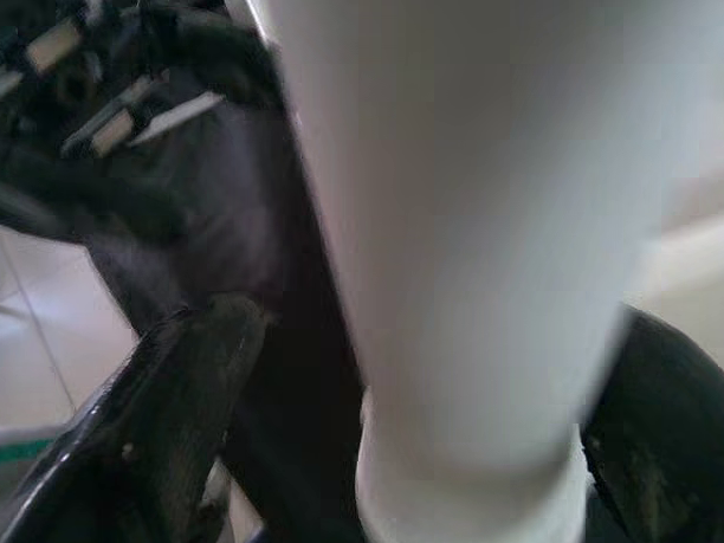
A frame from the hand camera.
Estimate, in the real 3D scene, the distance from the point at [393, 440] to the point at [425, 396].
1.4 cm.

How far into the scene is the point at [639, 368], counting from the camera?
6.7 cm.

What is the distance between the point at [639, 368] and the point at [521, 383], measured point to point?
1.9 cm.

